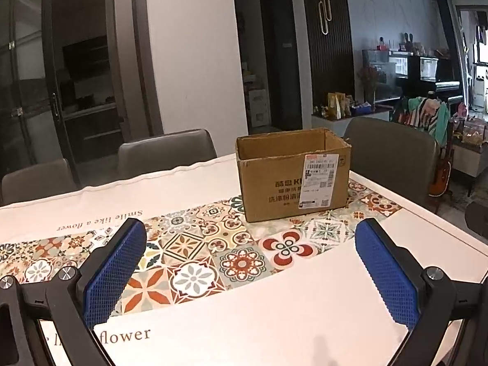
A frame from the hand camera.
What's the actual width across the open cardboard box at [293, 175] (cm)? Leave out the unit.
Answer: 22.6
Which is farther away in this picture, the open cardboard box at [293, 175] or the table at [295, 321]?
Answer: open cardboard box
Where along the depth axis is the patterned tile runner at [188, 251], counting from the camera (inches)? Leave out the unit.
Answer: 17.8
